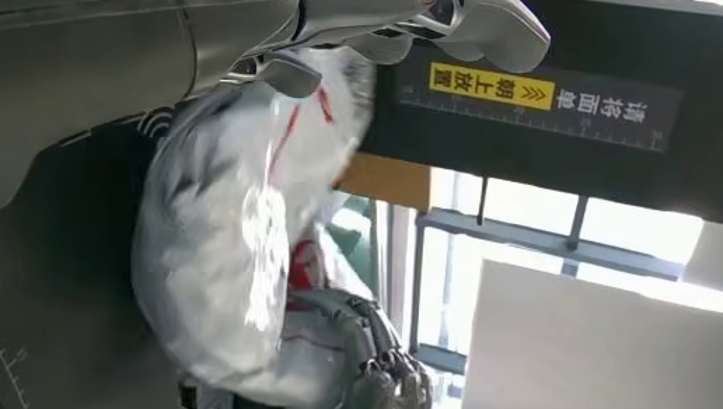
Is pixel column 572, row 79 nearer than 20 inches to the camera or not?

Yes

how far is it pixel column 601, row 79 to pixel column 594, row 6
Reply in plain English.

Straight-line distance, pixel column 601, row 79 to pixel column 594, row 6: 2.0 inches.

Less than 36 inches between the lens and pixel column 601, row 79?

Yes

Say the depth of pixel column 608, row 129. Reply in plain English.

Relative to the camera, pixel column 608, row 129 sits at a depth of 16.8 inches.

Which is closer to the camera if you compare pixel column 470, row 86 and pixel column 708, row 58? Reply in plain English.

Pixel column 470, row 86 and pixel column 708, row 58 differ in depth, and the closer of them is pixel column 708, row 58.

